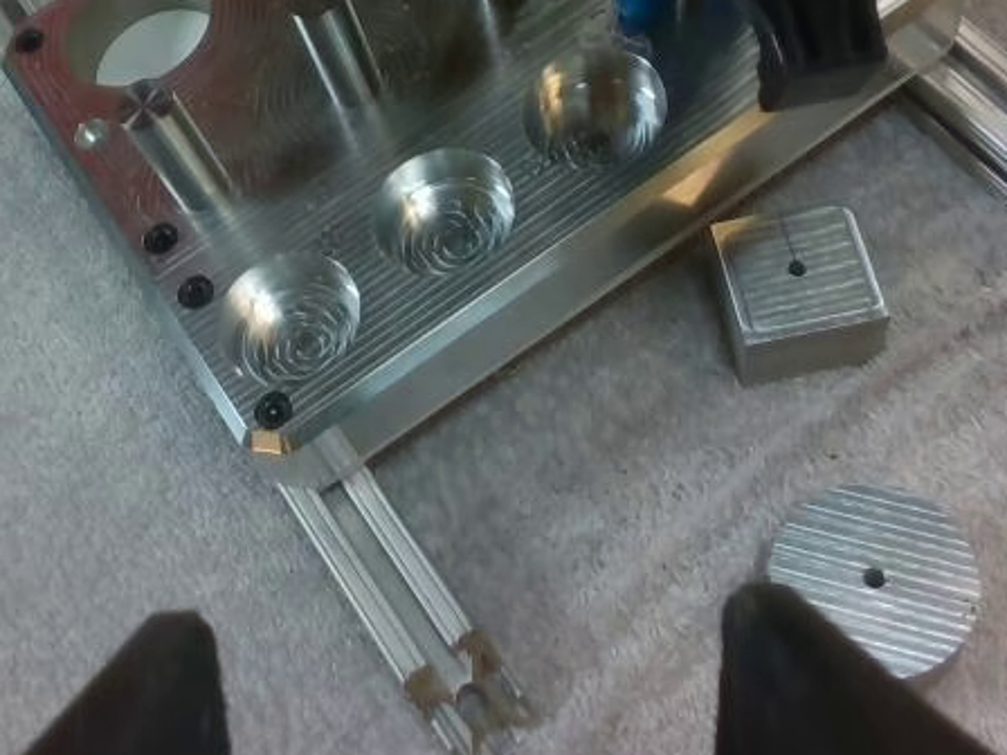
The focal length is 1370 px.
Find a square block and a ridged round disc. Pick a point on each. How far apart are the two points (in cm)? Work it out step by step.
Square block: pixel (805, 311), depth ≈ 37.4 cm
Ridged round disc: pixel (880, 558), depth ≈ 34.1 cm
Gap across the image ≈ 6.1 cm
Depth gap = 37.4 - 34.1 = 3.3 cm
Distance = sqrt(gap across the image^2 + depth gap^2) = sqrt(6.1^2 + 3.3^2) = 6.9 cm
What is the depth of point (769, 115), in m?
0.379
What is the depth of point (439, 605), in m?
0.364
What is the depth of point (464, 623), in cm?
36.0
